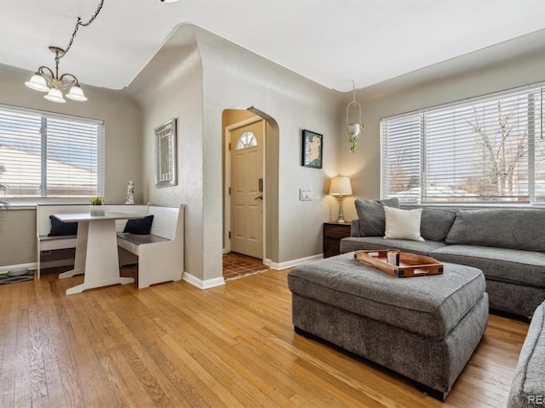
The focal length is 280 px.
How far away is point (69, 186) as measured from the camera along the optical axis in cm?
398

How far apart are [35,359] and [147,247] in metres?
1.37

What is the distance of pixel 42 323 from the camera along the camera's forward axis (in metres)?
2.13

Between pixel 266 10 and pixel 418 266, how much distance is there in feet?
7.17

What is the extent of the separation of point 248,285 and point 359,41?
2.69 metres

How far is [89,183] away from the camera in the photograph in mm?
4141

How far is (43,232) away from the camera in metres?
3.53

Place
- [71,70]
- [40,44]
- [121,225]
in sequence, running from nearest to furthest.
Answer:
1. [40,44]
2. [71,70]
3. [121,225]

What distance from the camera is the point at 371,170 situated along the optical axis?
4038 millimetres

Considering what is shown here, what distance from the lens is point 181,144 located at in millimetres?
3297

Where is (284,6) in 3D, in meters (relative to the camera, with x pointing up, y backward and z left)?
(1.53, -2.12, -0.10)

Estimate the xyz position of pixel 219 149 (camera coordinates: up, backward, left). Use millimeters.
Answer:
(594, -3043, 577)

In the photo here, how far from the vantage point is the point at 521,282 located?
2.02 m

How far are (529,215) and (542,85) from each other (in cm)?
139

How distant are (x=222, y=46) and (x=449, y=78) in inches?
108

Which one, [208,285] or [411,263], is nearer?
[411,263]

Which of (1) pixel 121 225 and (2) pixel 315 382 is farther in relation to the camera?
(1) pixel 121 225

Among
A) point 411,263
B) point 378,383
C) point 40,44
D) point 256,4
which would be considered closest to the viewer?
point 378,383

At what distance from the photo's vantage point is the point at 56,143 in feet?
12.7

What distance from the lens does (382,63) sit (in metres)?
3.01

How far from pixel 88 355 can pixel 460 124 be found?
4.17m

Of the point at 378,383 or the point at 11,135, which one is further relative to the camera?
the point at 11,135

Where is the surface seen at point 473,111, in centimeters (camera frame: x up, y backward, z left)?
(110, -317, -239)
